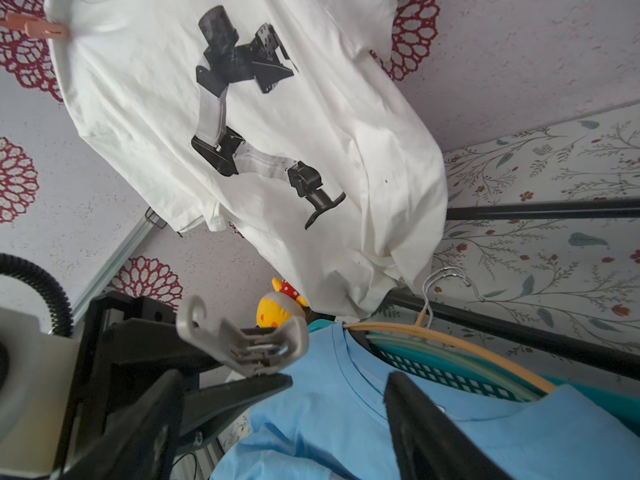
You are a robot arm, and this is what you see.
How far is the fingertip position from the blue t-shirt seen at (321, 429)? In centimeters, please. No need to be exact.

23 cm

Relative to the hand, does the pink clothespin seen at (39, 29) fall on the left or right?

left

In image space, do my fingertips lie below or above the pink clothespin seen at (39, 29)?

below

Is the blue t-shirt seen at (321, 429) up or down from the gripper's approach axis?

down

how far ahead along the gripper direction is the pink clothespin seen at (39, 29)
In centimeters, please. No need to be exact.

31 cm

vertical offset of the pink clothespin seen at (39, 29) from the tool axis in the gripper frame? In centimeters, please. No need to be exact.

up by 15 cm

